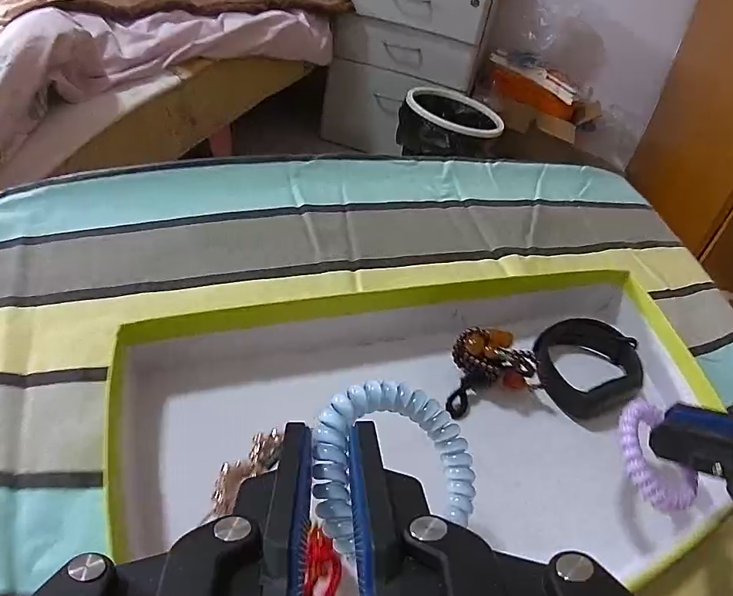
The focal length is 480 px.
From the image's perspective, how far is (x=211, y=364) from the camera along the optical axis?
197mm

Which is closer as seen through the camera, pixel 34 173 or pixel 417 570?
pixel 417 570

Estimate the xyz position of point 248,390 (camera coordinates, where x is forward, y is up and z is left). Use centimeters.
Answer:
(19.7, -4.0, 5.0)

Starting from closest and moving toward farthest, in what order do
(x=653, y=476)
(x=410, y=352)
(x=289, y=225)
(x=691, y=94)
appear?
(x=653, y=476) → (x=410, y=352) → (x=289, y=225) → (x=691, y=94)

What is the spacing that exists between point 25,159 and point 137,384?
0.528 m

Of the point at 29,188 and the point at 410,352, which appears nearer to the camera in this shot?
the point at 410,352

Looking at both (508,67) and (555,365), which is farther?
(508,67)

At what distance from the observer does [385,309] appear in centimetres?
21.4

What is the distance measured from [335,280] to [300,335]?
5.5cm

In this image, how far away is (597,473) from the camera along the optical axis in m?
0.195

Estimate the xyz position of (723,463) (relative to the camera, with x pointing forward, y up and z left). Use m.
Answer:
(0.140, -0.063, -0.144)

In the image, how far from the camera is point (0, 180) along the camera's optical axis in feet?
1.496

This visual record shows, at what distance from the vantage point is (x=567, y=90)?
129.9cm

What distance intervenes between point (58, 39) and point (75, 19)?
0.142 m

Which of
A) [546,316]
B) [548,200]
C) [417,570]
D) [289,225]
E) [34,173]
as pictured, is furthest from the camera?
[34,173]

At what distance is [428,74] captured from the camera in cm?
113.9

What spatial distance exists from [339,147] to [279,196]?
3.741 feet

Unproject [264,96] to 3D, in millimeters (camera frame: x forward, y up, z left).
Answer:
(1013, 470, 230)

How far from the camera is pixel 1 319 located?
7.54 inches

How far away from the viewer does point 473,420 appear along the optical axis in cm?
20.5

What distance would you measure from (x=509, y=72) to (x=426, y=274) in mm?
1236

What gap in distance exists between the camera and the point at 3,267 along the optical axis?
0.704 feet

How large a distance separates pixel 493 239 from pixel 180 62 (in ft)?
2.356
